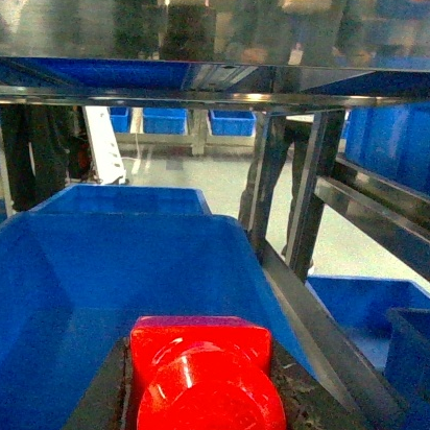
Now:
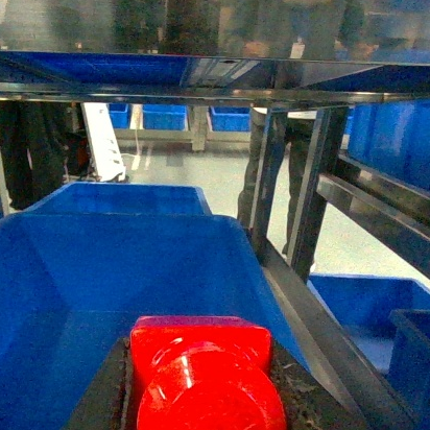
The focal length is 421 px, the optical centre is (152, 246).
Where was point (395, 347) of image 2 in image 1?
[391, 344]
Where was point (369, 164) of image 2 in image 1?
[366, 166]
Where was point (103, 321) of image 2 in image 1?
[106, 319]
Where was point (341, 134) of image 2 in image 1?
[338, 137]
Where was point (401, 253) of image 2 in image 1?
[397, 253]
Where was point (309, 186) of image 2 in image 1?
[307, 188]
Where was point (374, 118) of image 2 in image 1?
[370, 122]
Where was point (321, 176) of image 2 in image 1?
[319, 179]
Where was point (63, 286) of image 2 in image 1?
[66, 284]
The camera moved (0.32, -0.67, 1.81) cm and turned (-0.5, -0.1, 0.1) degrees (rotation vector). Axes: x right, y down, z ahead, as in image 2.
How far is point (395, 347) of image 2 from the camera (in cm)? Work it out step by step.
Same point in image 1: (391, 344)
Lens distortion: small
With the camera's turn undone = (391, 344) rotated by (0.5, 0.1, -0.1) degrees = (392, 340)
Shift in y = 340 - 347 = -7 px, too small to triangulate
Depth ≈ 74.4 cm
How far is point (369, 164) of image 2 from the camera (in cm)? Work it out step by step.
Same point in image 1: (366, 166)
Lens distortion: small
With the camera's turn undone = (366, 166) rotated by (0.5, 0.1, -0.1) degrees = (367, 162)
Shift in x = 367 - 369 = -2 px, too small to triangulate
Depth ≈ 86.8 cm
